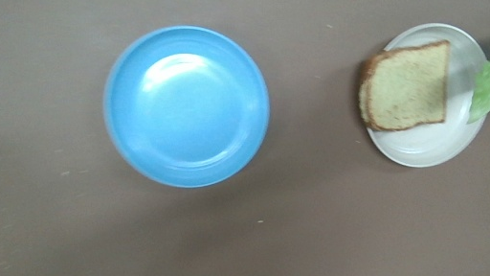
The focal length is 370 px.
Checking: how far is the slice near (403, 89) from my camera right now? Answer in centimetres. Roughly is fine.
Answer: It's about 50 centimetres away.
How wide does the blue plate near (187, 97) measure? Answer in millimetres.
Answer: It measures about 202 millimetres.
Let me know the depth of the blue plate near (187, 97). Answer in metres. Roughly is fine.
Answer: 0.47 metres or so.
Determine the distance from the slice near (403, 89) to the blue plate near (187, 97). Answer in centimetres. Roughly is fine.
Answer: About 29 centimetres.
